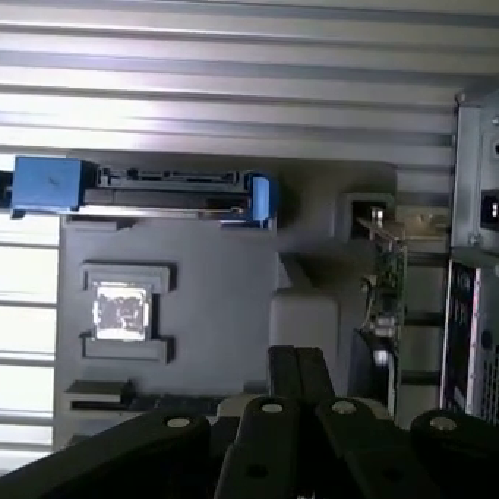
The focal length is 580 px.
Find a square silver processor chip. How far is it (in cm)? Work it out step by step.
Position in the image: (125, 305)
Opposite edges: (92, 311), (149, 311)
Apparent span = 149 - 92 = 57 px
Real span ≈ 3.6 cm
Distance = focal length · real span / apparent span = 580 · 3.6 / 57 = 36.6 cm
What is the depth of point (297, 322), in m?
0.235
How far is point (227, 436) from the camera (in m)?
0.113
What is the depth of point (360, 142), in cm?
37.8
